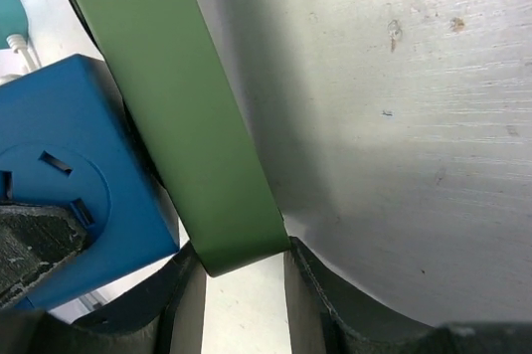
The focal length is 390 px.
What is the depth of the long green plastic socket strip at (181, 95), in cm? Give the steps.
Real size ≈ 2.8 cm
Endpoints: (134, 119), (224, 74)
Size in pixels = sqrt((224 - 134)^2 + (119 - 74)^2) = 101 px
Distance = focal length * real size / size in pixels = 390 * 2.8 / 101 = 10.8 cm
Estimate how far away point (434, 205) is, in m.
0.106
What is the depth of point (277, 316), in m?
0.193
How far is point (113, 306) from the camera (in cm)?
8.2
